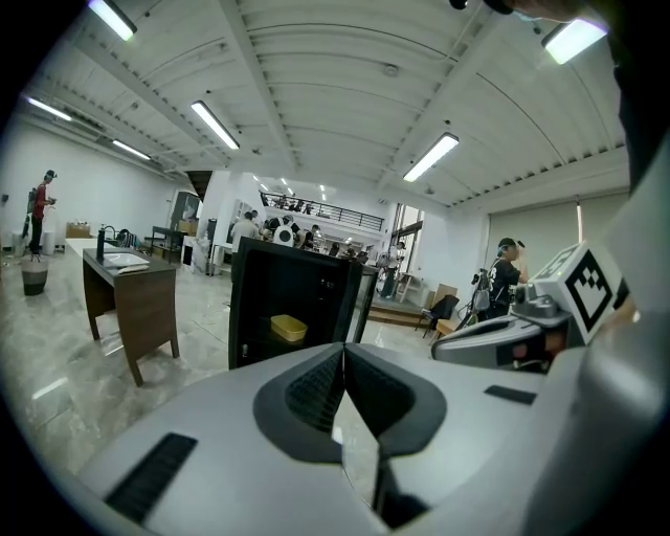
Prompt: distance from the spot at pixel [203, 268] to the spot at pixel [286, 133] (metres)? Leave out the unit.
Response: 3.37

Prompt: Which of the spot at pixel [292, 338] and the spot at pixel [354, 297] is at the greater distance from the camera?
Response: spot at pixel [292, 338]

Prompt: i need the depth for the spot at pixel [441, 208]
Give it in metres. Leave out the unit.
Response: 3.40

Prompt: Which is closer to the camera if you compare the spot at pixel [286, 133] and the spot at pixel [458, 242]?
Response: spot at pixel [286, 133]

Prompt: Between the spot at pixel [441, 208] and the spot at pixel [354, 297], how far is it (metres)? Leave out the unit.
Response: 4.17

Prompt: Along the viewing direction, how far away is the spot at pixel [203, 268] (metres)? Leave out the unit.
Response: 3.07

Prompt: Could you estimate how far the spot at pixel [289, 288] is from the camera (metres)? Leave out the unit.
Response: 0.74

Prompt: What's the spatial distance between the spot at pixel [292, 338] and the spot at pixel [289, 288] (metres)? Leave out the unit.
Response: 0.24

